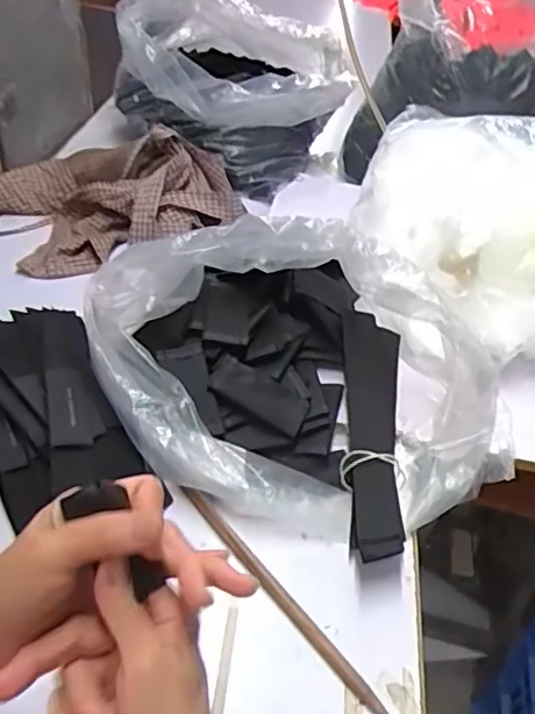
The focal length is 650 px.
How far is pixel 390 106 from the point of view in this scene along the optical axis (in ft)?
3.63

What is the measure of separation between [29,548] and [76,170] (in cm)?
79.8

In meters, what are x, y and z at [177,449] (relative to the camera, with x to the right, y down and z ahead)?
(-0.084, 0.087, 0.614)

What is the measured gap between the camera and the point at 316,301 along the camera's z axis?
773mm

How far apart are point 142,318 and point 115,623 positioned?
43.5 centimetres

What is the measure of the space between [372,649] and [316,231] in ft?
1.30

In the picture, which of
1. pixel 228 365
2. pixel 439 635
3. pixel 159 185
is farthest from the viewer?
pixel 439 635

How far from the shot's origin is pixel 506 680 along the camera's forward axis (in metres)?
1.11

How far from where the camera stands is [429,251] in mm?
800

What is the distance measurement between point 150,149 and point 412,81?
0.43 meters

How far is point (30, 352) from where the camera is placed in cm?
67.9

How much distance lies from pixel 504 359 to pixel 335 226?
27.8 centimetres

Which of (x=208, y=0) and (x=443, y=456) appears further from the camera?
(x=208, y=0)

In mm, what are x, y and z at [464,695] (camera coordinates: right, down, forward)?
(378, 650, 1210)

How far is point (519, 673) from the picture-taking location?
3.521 feet

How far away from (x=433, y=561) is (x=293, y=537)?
0.82m

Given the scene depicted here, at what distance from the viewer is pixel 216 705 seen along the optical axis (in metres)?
0.50

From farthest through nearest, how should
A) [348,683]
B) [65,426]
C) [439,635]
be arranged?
1. [439,635]
2. [65,426]
3. [348,683]

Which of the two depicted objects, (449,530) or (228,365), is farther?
(449,530)

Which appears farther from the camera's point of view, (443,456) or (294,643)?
(443,456)

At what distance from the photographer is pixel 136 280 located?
693mm

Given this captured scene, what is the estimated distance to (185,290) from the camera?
73.6 centimetres

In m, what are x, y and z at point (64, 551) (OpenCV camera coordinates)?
(-0.099, 0.095, 0.322)
